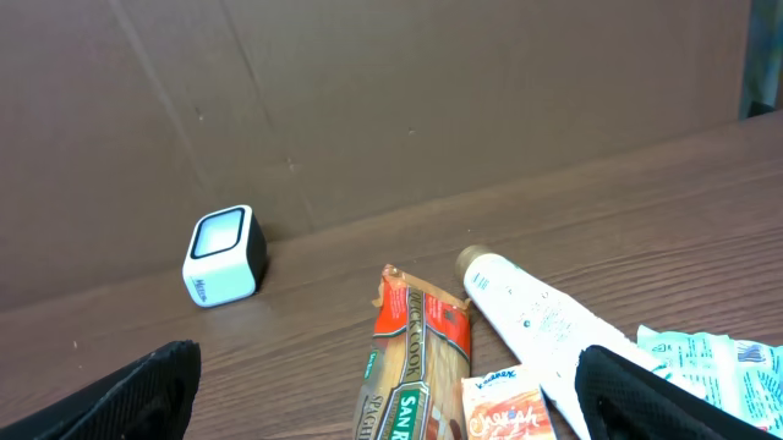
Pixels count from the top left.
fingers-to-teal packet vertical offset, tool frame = down 11.1 centimetres
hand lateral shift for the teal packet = right 20.9 centimetres
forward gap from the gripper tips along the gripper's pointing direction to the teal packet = 11.1 centimetres
